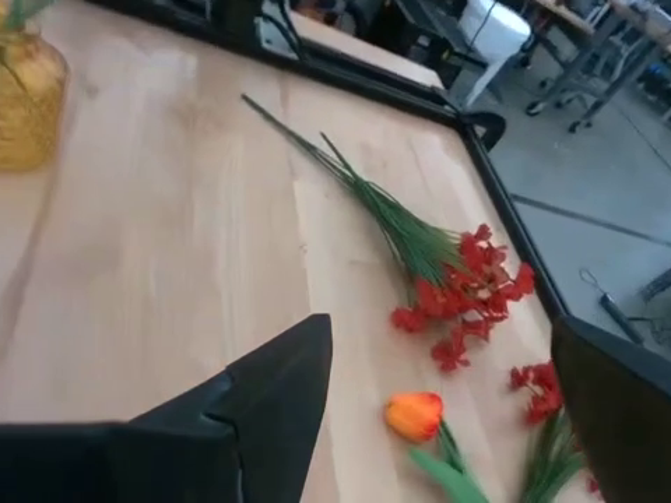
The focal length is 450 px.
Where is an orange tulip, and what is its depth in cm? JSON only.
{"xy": [414, 410], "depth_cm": 33.3}
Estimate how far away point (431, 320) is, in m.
0.43
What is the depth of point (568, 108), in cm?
408.0
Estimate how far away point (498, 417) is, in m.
0.40
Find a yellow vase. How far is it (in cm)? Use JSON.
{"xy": [7, 67], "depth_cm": 27.3}
